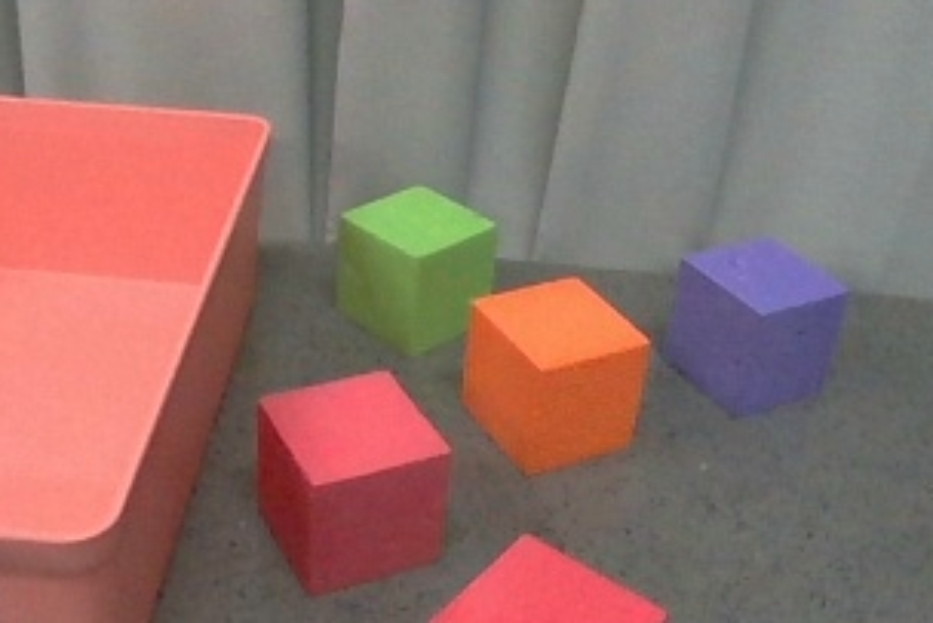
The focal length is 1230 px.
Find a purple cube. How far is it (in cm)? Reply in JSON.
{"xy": [759, 317], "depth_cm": 57.6}
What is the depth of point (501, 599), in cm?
40.8
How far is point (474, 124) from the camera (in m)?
0.70
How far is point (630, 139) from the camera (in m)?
0.68
